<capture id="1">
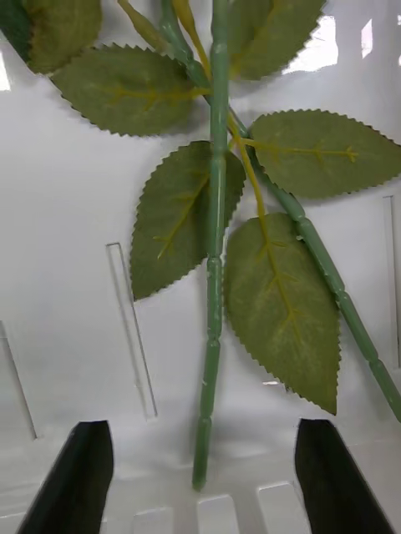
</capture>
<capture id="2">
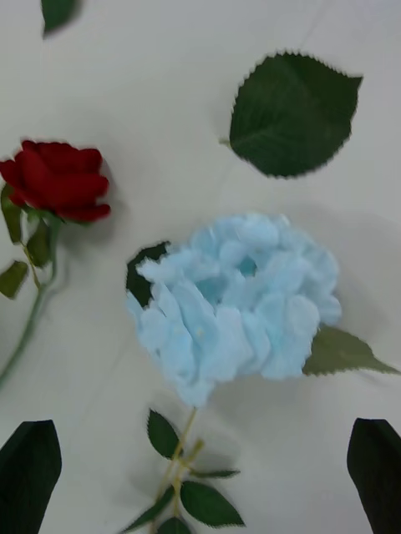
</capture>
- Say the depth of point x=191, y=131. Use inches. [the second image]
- approximately 12 inches
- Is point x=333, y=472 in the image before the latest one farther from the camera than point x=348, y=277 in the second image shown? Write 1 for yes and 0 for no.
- 0
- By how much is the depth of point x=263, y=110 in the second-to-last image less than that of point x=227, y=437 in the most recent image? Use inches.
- 7 inches
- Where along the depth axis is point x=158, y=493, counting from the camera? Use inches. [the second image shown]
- approximately 12 inches
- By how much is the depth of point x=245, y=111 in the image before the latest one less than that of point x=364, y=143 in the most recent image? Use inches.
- 5 inches
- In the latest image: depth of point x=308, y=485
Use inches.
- approximately 10 inches
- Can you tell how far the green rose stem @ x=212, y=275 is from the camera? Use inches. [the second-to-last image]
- approximately 5 inches
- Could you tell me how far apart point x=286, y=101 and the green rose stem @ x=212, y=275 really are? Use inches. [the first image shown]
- approximately 3 inches
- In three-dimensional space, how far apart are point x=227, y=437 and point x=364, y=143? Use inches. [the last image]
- approximately 10 inches
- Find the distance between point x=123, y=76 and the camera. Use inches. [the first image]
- approximately 4 inches
